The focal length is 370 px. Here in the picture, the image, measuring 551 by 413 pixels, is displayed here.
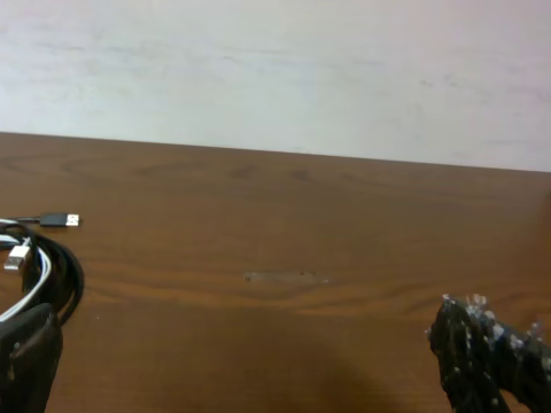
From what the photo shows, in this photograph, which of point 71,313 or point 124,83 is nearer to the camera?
point 71,313

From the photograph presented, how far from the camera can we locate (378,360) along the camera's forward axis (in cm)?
29.9

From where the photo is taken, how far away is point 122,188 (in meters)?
0.468

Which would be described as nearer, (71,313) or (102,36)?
(71,313)

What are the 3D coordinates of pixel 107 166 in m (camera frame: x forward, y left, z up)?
(0.511, 0.240, 0.057)

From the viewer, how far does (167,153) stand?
0.571 m

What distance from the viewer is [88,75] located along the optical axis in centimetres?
53.8

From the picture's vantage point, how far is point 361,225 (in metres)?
0.464

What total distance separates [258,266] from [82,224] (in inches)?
7.95

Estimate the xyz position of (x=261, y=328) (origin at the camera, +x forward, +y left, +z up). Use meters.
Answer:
(0.309, 0.013, -0.101)

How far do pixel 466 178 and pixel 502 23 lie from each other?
226 mm

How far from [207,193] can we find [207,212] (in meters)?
0.045

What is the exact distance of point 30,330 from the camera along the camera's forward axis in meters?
0.077

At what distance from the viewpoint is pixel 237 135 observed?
608mm

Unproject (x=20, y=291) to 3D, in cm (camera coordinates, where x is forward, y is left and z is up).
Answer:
(30.2, 22.2, -7.4)

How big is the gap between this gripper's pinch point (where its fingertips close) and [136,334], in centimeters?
22.5

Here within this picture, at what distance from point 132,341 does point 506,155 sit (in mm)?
660

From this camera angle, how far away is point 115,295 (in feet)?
1.036

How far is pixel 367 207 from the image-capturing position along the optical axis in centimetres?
50.6

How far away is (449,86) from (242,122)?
0.323 m

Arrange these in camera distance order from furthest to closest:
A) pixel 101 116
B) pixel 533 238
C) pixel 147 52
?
pixel 101 116, pixel 147 52, pixel 533 238

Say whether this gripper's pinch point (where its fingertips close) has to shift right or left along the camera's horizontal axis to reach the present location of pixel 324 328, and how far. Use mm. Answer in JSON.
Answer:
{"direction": "right", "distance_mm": 50}

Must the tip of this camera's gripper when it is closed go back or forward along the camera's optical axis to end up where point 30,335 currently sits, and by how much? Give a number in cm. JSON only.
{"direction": "back", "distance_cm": 1.8}

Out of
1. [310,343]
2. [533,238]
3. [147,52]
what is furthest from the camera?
[147,52]

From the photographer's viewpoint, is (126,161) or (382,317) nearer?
(382,317)

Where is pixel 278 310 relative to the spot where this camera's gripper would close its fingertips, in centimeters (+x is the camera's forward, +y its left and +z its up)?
(23.5, -1.2, -5.7)

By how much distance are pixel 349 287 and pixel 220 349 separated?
143mm
